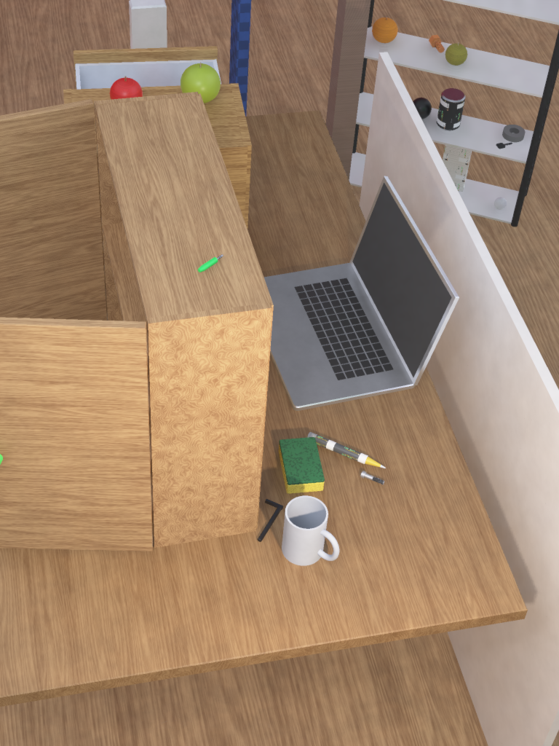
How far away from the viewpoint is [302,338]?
2.371m

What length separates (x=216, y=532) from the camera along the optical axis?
2.043 m

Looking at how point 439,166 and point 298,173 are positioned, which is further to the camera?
point 298,173

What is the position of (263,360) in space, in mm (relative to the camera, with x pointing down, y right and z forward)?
(-18, -22, 1769)

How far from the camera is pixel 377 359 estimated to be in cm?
234.2

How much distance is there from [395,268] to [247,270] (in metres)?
0.667

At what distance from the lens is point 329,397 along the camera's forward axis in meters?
2.269

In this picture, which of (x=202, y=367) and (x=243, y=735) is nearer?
(x=202, y=367)

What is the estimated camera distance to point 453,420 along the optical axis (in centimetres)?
265.2

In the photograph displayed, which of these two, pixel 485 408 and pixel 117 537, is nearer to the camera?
pixel 117 537

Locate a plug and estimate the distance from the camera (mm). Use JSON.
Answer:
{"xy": [209, 264], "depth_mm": 1741}

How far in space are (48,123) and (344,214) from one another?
0.836 meters

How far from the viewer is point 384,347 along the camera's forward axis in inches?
93.15

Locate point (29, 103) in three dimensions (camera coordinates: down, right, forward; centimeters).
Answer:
(-91.8, -85.3, 422.7)

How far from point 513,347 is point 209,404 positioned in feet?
2.316

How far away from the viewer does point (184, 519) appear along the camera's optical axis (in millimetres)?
1995

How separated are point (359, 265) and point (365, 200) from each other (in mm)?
660

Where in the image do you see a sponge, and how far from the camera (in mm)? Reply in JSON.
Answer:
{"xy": [300, 465], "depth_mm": 2131}

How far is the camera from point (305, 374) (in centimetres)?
230.5
